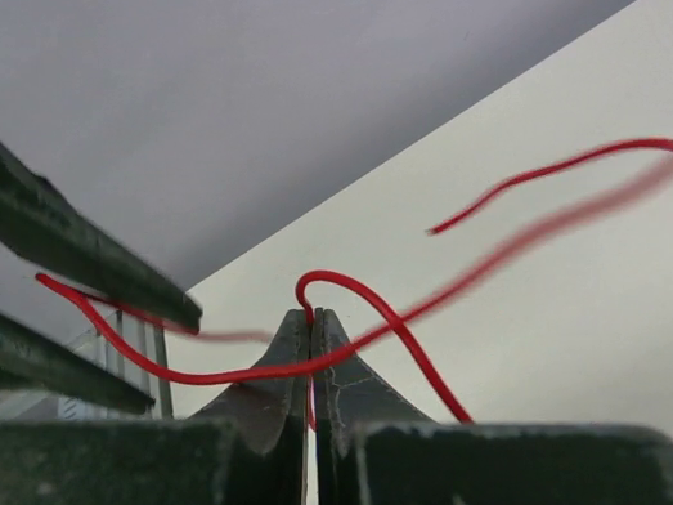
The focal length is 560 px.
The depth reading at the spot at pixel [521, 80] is 0.551 m.
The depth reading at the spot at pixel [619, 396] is 0.340 m.
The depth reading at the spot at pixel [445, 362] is 0.407 m.
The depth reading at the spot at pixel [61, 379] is 0.103 m.
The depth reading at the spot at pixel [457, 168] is 0.520 m.
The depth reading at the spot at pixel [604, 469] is 0.033 m.
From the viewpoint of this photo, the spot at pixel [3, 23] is 0.429 m away.
